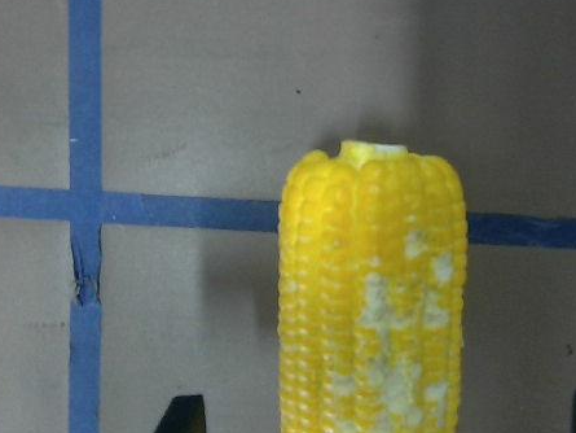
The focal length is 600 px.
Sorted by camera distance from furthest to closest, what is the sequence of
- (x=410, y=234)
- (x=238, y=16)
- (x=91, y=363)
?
(x=91, y=363)
(x=238, y=16)
(x=410, y=234)

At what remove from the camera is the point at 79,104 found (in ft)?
0.626

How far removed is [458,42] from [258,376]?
125 mm

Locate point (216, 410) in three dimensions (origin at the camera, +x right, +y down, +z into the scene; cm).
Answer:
(-2.3, 6.4, 20.4)

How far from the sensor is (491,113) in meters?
0.182

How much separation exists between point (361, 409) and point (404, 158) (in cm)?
6.3

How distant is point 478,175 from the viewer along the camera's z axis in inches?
7.30

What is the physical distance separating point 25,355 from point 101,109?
0.278 ft

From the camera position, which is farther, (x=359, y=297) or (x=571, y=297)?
(x=571, y=297)

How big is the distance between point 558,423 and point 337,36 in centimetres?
14.6

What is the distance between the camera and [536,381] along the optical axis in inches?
7.68

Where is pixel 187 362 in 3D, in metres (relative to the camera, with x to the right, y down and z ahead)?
(-0.033, 0.048, 0.202)

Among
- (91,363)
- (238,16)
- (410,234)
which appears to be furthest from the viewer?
(91,363)

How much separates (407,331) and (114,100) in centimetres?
11.3

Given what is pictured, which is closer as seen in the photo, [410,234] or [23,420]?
[410,234]

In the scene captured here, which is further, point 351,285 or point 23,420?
point 23,420

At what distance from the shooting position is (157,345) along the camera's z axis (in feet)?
0.663

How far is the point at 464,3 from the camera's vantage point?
177mm

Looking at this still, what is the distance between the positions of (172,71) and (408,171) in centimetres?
8.4

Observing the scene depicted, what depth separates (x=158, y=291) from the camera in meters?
0.199

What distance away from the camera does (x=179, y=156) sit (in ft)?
0.628

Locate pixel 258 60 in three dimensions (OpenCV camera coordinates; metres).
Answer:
(-0.009, -0.048, 0.185)

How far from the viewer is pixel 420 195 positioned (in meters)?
0.145
